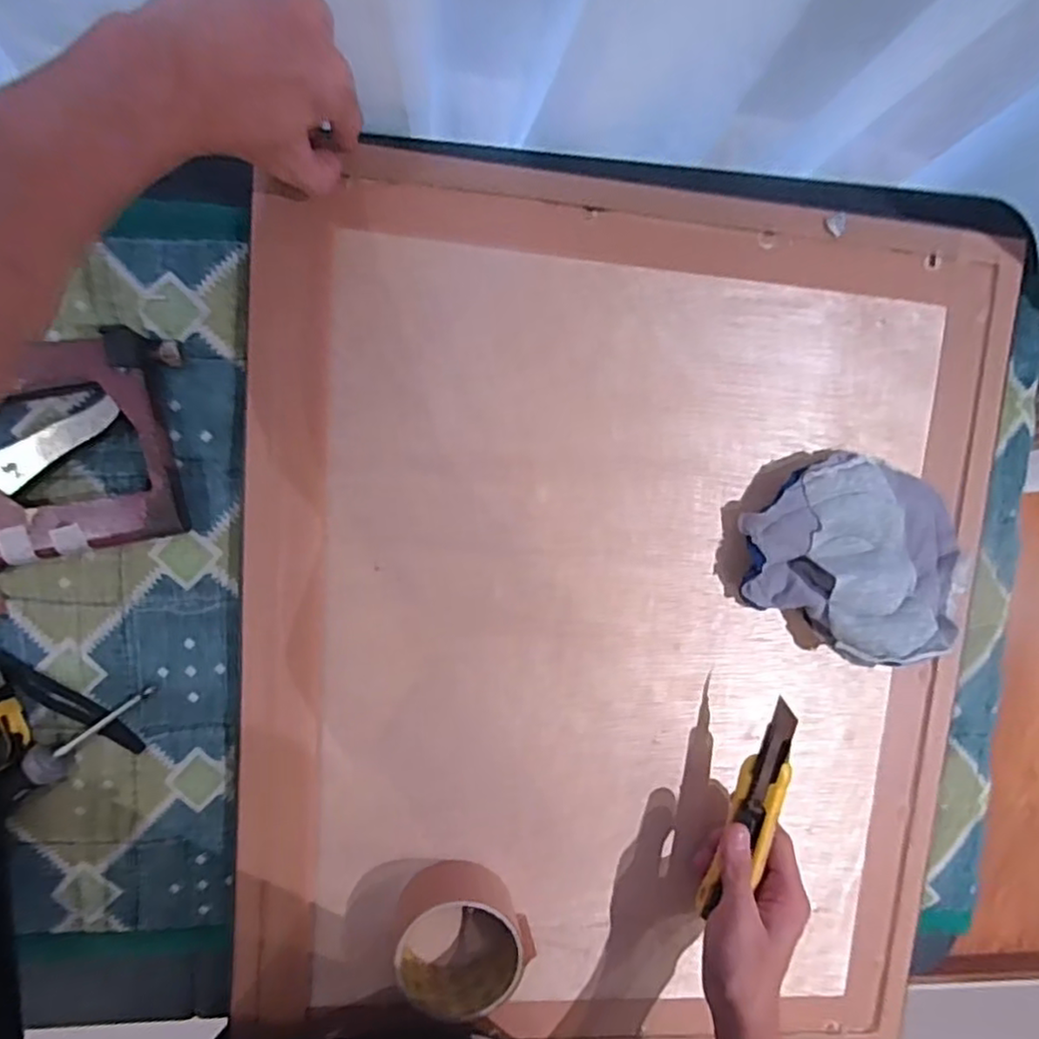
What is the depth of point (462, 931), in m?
0.414
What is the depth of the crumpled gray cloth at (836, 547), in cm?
43.5
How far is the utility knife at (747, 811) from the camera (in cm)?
43.1
